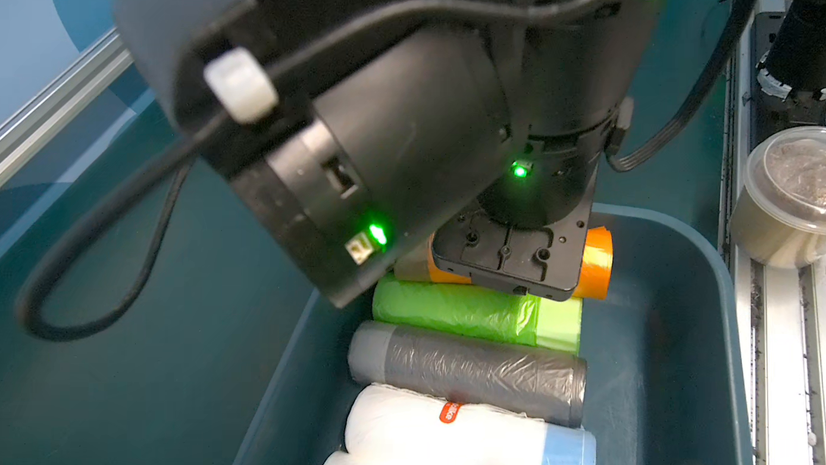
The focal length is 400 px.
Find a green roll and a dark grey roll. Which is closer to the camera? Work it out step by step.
Green roll: pixel (463, 309), depth: about 26.2 cm
Dark grey roll: pixel (526, 379), depth: about 23.8 cm
Comparison: 23.8 < 26.2
Closer: dark grey roll
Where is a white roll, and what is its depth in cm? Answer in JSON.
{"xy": [498, 453], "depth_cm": 21.8}
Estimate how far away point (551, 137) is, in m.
0.127
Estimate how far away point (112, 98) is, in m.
0.518
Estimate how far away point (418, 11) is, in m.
0.067
